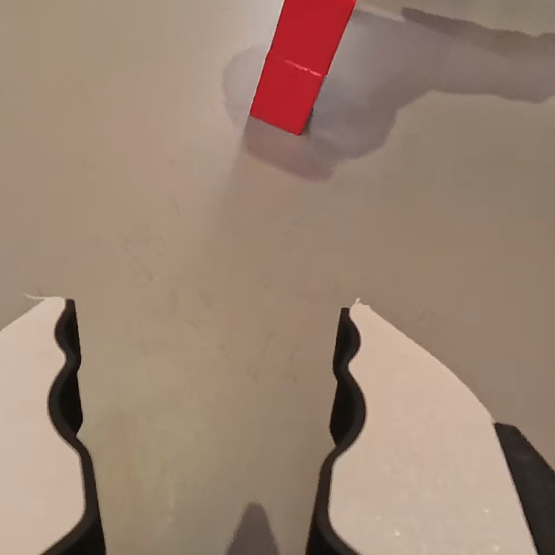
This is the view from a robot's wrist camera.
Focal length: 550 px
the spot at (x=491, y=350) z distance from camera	0.27 m
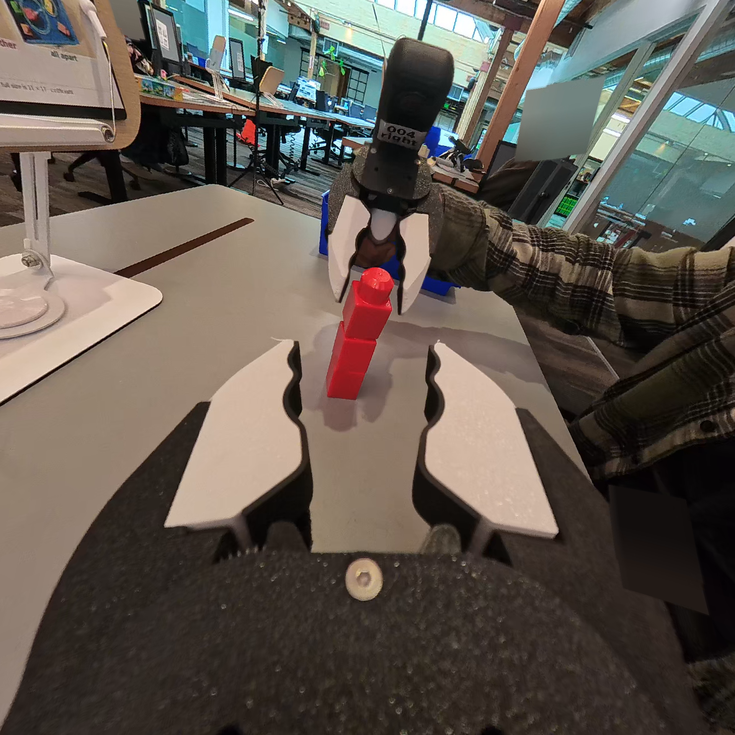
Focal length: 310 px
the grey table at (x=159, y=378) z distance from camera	0.28 m
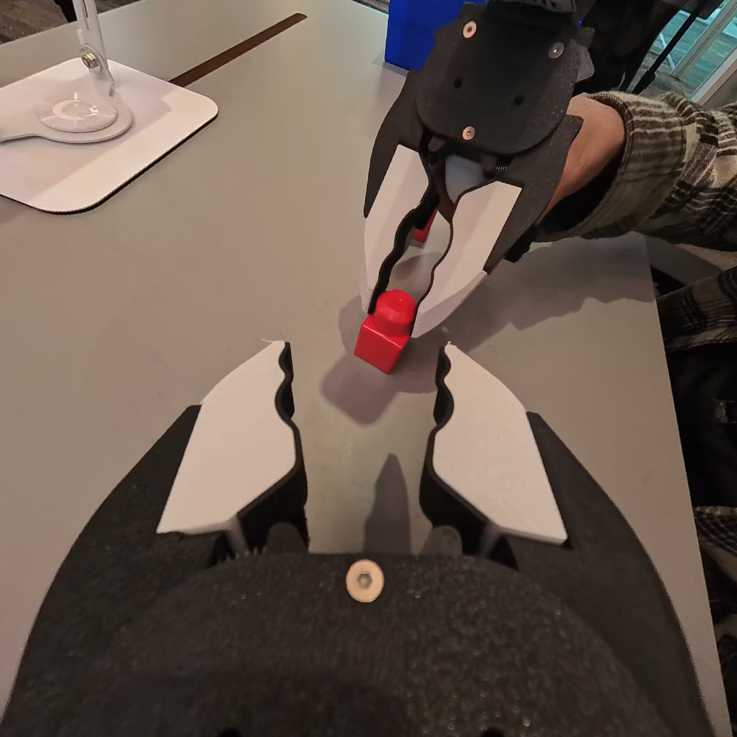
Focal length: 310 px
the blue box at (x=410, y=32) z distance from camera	0.45 m
